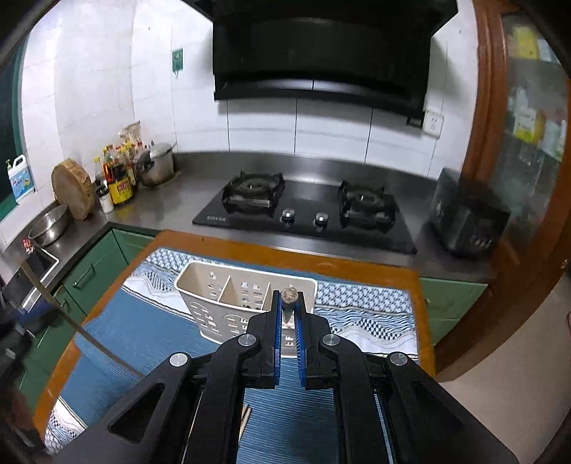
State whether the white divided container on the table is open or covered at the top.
The white container is open at the top.
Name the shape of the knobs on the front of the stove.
Round
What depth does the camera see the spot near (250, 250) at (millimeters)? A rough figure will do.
577 mm
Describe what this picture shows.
A black gripper reaches toward a white divided container on a table with a blue patterned cloth, in a kitchen with a black gas stove, a dark counter and green cabinets.
